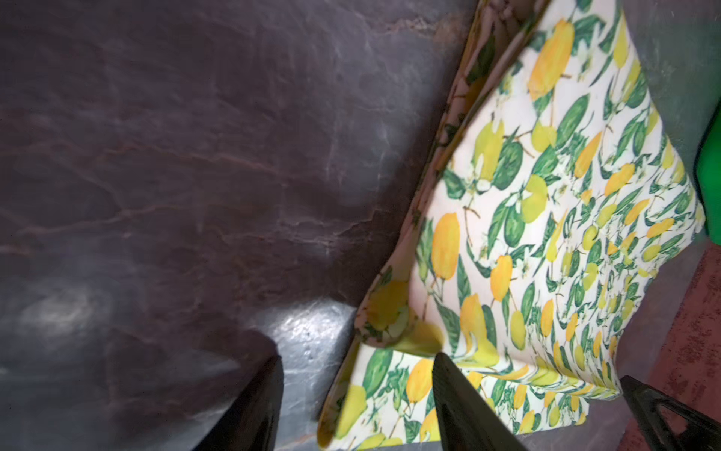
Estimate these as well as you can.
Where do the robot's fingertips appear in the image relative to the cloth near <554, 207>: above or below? In the image, the robot's fingertips are below the cloth near <554, 207>.
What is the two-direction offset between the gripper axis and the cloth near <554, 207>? Move the gripper 11.3 cm right and 3.1 cm up.
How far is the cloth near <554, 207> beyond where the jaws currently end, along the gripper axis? That'd be 7.0 cm.
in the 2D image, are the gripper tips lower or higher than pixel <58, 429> In the 2D image, the gripper tips appear higher than pixel <58, 429>.
